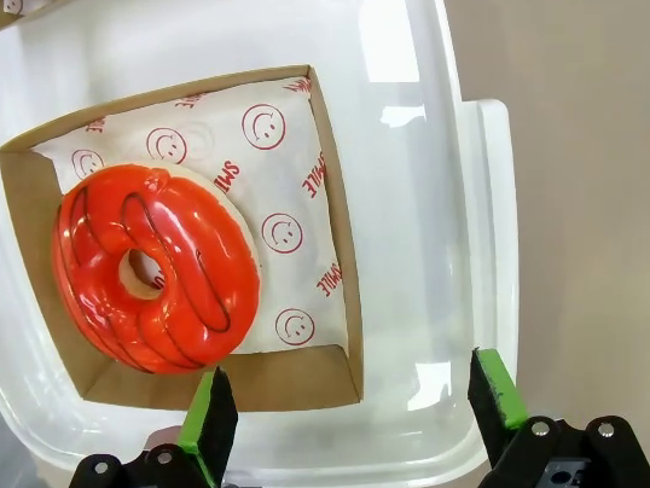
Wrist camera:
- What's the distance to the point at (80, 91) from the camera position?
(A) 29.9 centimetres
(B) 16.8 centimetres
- B
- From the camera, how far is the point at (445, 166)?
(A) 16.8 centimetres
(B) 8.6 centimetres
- A
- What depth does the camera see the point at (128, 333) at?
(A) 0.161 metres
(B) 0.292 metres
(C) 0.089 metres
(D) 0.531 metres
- A
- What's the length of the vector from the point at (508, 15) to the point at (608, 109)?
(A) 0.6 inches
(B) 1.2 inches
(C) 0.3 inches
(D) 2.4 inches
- D
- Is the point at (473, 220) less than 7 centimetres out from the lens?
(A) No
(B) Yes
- A
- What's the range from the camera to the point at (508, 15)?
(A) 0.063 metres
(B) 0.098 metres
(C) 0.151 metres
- C
